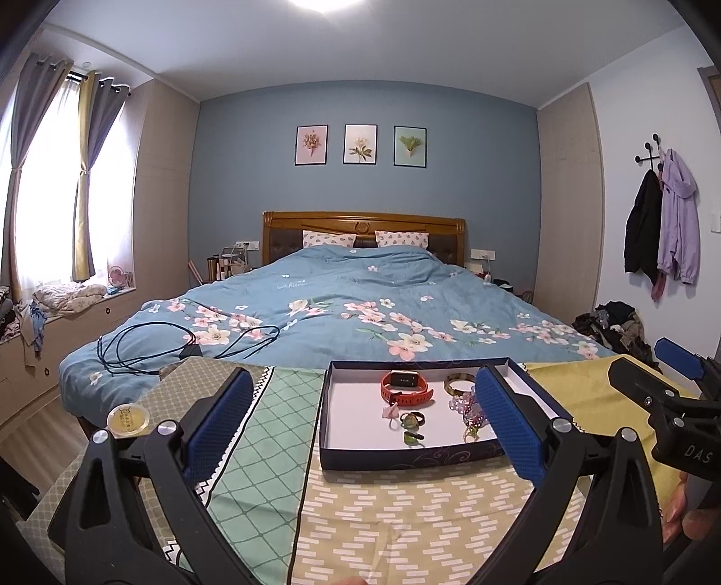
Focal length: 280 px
Prompt: The spot at x=450, y=273 or the spot at x=385, y=326, farther from camera?
Response: Of the spot at x=450, y=273 and the spot at x=385, y=326, the one sitting further away is the spot at x=450, y=273.

Prompt: The spot at x=338, y=429 or the spot at x=212, y=144, farther from camera?
Response: Of the spot at x=338, y=429 and the spot at x=212, y=144, the one sitting further away is the spot at x=212, y=144.

Prompt: The spot at x=425, y=294 or the spot at x=535, y=166, farther from camera?
Response: Of the spot at x=425, y=294 and the spot at x=535, y=166, the one sitting further away is the spot at x=535, y=166.

Prompt: Find the distance between the spot at x=367, y=147 and the camera.
Response: From the lens, the spot at x=367, y=147 is about 2.28 metres away.

Prompt: distance from the spot at x=425, y=294 to the spot at x=212, y=144?
Response: Taking depth into account, the spot at x=425, y=294 and the spot at x=212, y=144 are 2.61 metres apart.

